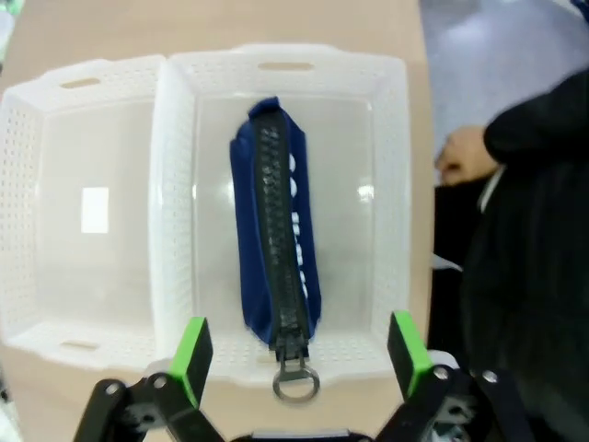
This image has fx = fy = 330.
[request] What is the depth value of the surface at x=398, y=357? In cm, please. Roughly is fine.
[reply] approx. 12 cm
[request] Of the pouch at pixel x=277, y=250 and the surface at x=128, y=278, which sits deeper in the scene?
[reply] the surface at x=128, y=278
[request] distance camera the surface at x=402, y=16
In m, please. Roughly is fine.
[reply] approx. 0.34 m
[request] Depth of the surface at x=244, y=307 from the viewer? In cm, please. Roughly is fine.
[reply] approx. 32 cm
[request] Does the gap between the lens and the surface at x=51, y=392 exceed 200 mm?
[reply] yep
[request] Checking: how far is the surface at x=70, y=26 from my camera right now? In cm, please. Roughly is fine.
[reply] approx. 32 cm
